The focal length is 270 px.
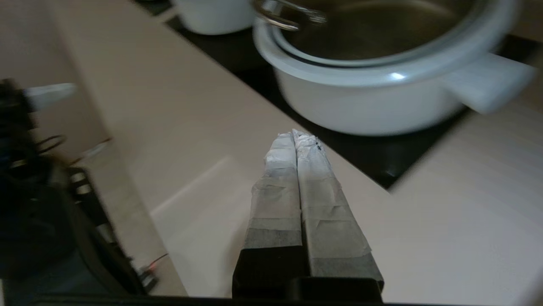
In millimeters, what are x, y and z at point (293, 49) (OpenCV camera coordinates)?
(29, -142, 367)

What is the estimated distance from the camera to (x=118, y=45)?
806mm

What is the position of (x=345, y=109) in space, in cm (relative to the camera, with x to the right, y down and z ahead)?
(9.7, -5.8, 35.6)

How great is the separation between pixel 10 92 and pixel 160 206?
1.049 ft

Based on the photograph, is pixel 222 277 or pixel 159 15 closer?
pixel 222 277

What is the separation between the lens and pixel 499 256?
27.3 centimetres

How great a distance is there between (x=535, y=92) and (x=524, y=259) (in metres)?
0.24

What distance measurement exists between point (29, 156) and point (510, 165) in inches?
28.92

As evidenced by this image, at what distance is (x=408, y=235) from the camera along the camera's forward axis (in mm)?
308

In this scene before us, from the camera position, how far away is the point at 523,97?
1.199 feet

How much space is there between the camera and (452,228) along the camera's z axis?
30.0 centimetres

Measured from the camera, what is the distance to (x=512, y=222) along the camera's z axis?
286mm

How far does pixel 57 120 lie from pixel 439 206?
72.57 inches

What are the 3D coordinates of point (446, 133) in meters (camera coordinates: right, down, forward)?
(0.238, -0.028, 0.366)

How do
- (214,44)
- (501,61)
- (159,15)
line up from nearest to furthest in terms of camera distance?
(501,61), (214,44), (159,15)

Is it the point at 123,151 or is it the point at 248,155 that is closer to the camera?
the point at 248,155

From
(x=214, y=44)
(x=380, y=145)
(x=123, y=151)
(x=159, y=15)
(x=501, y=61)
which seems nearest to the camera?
(x=501, y=61)

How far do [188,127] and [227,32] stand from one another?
30.4 cm

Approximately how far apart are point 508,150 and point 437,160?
0.08 m

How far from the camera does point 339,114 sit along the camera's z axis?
367 millimetres

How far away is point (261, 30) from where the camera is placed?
40.5 centimetres

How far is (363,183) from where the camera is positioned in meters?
0.36

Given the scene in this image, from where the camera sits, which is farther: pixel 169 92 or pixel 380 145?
pixel 169 92
